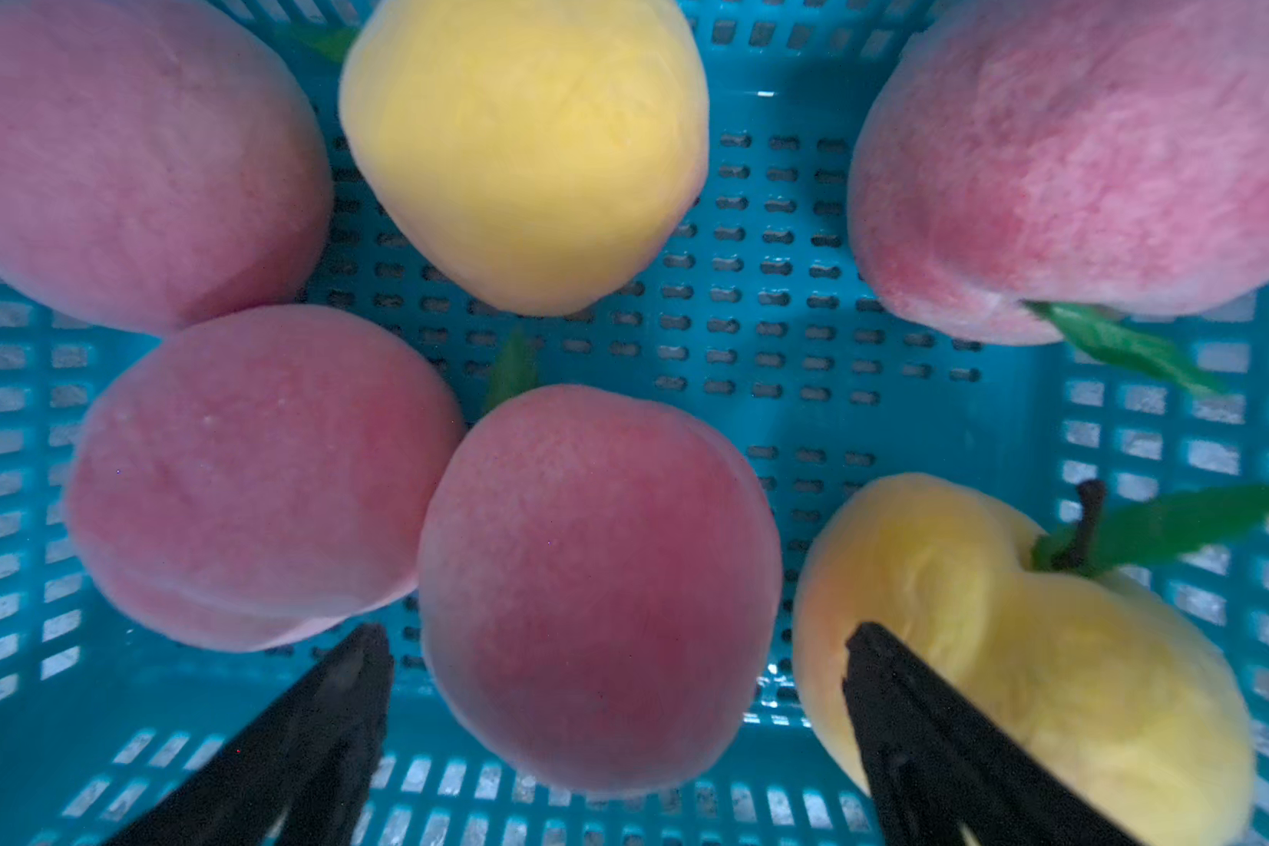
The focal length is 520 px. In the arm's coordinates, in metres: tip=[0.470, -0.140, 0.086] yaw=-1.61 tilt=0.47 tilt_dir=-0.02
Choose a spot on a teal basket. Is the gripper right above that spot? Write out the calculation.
Teal basket: pixel (57, 712)
Going straight down, the gripper lands at: (622, 655)
Offset right in the picture: about -0.165 m
Offset up in the picture: about -0.046 m
Picture right, in the arm's axes = (cos(yaw), sin(yaw)) = (cos(-1.61), sin(-1.61)) = (-0.039, -0.999)
Picture up, in the arm's axes = (-sin(yaw), cos(yaw)) = (0.999, -0.039)
Move = offset right * picture right + offset up * picture up = -0.165 * (-0.039, -0.999) + (-0.046) * (0.999, -0.039) = (-0.040, 0.167) m
New position = tip + move = (0.470, -0.140) + (-0.040, 0.167) = (0.430, 0.027) m
Distance to move = sqrt((-0.040)^2 + 0.167^2) = 0.172 m
Lined up (within 0.02 m)? 0.172 >= 0.02, so no
